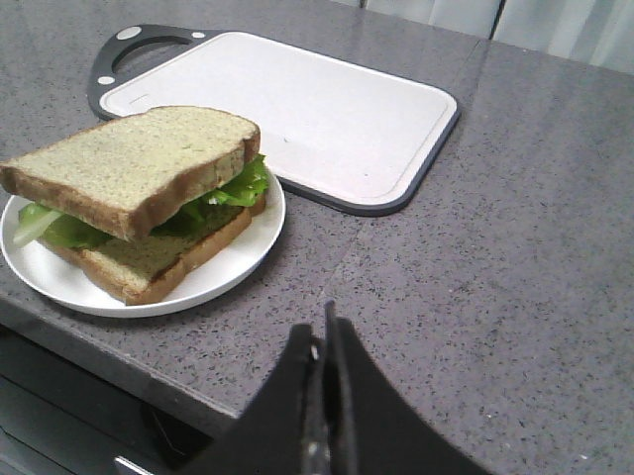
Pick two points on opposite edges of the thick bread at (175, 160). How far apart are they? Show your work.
Physical size ~ 13.5 cm
Edges: (50, 207), (259, 130)
Size in pixels = sqrt((259 - 50)**2 + (207 - 130)**2) = 223 px
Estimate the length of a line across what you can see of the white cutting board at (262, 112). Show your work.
Physical size ~ 30.3 cm
Edges: (138, 76), (430, 161)
Size in pixels = sqrt((430 - 138)**2 + (161 - 76)**2) = 304 px
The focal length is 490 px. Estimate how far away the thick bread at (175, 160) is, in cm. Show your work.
Distance from the camera = focal length * physical size / size in pixels = 490 * 13.5 / 223 = 29.7 cm
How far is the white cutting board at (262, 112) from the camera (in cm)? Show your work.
Distance from the camera = focal length * physical size / size in pixels = 490 * 30.3 / 304 = 48.8 cm
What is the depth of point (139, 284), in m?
0.284
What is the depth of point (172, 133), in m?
0.325
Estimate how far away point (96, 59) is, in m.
0.509
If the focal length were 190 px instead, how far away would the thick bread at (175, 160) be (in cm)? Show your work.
Distance from the camera = focal length * physical size / size in pixels = 190 * 13.5 / 223 = 11.5 cm
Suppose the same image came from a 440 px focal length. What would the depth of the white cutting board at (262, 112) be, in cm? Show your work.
Distance from the camera = focal length * physical size / size in pixels = 440 * 30.3 / 304 = 43.9 cm
